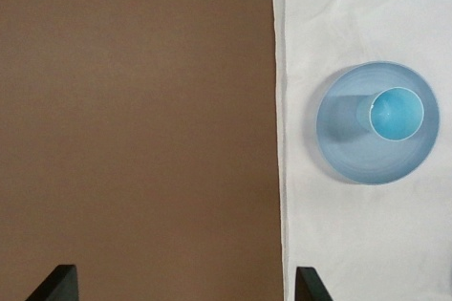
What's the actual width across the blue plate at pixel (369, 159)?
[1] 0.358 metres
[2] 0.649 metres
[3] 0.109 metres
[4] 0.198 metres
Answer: 4
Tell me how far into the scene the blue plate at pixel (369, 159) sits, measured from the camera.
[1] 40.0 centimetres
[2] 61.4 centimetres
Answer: 2
